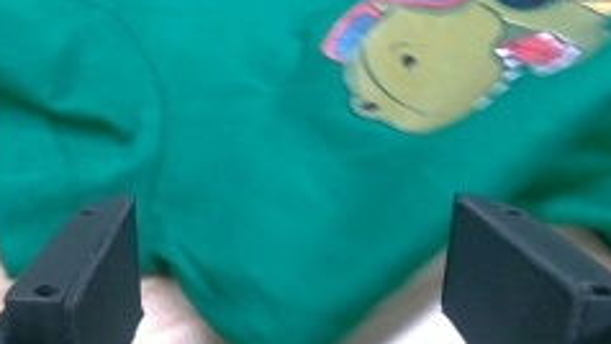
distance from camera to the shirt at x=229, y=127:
172mm
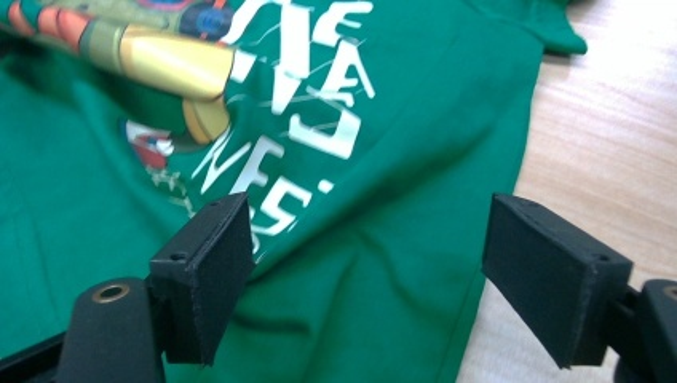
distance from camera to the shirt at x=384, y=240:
110mm
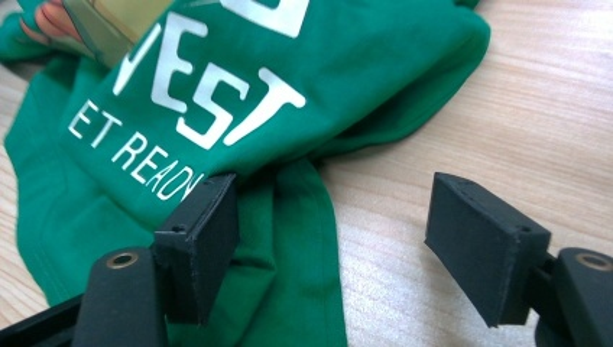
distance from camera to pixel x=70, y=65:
181mm
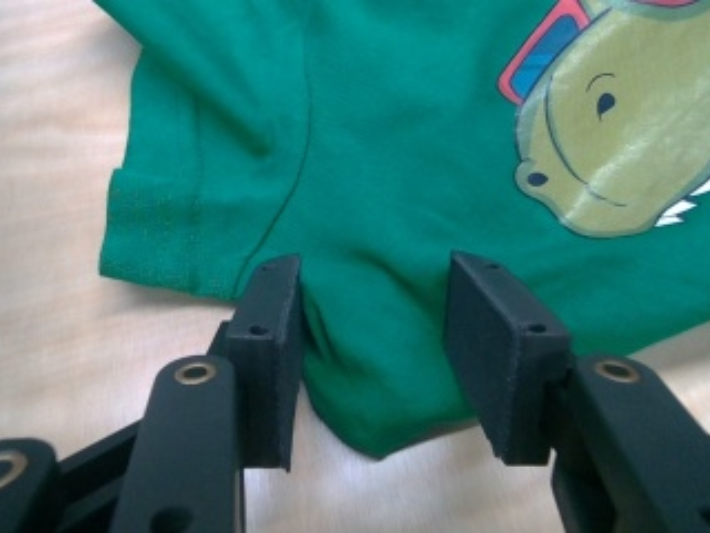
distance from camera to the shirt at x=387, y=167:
117mm
